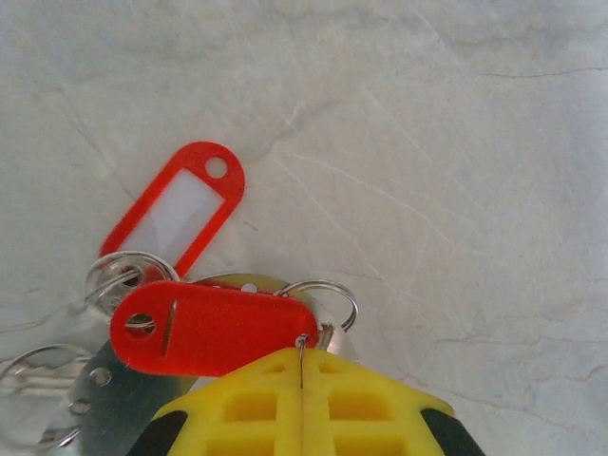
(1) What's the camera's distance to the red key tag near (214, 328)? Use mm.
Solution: Around 93 mm
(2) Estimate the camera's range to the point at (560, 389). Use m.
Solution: Around 0.153 m
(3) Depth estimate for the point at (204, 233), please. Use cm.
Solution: Around 10.6 cm
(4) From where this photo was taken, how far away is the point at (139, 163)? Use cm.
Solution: Around 10.0 cm
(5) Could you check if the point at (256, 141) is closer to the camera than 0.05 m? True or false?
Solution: False
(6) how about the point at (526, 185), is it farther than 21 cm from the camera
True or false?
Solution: False
